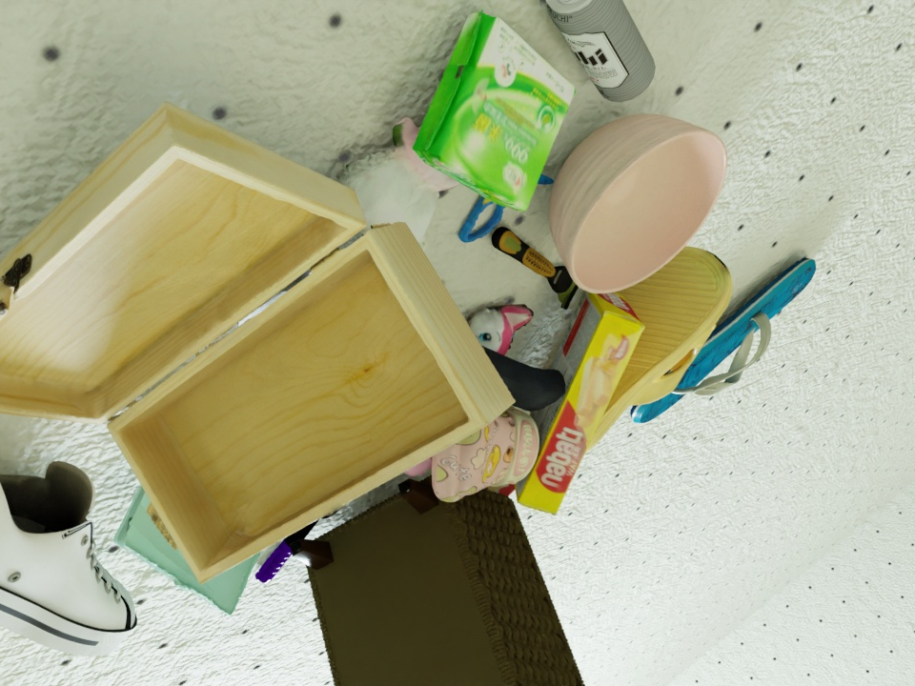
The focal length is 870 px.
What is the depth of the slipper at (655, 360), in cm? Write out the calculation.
Opposite edges: (716, 257), (588, 447)
Physical size across the line of sight: about 22.8 cm
Size in pixels = sqrt((716 - 588)^2 + (447 - 257)^2) = 229 px
Distance = focal length * physical size / size in pixels = 870 * 22.8 / 229 = 86.6 cm
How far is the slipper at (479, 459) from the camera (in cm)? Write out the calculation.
Opposite edges: (435, 494), (538, 430)
Physical size across the line of sight: about 11.0 cm
Size in pixels = sqrt((538 - 435)^2 + (494 - 430)^2) = 121 px
Distance = focal length * physical size / size in pixels = 870 * 11.0 / 121 = 79.1 cm
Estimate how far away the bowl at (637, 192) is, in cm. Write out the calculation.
Opposite edges: (637, 114), (637, 284)
Physical size across the line of sight: about 13.4 cm
Size in pixels = 284 - 114 = 170 px
Distance = focal length * physical size / size in pixels = 870 * 13.4 / 170 = 68.6 cm
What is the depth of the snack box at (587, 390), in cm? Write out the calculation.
Opposite edges: (617, 296), (525, 506)
Physical size across the line of sight: about 21.3 cm
Size in pixels = sqrt((617 - 525)^2 + (506 - 296)^2) = 229 px
Distance = focal length * physical size / size in pixels = 870 * 21.3 / 229 = 80.9 cm
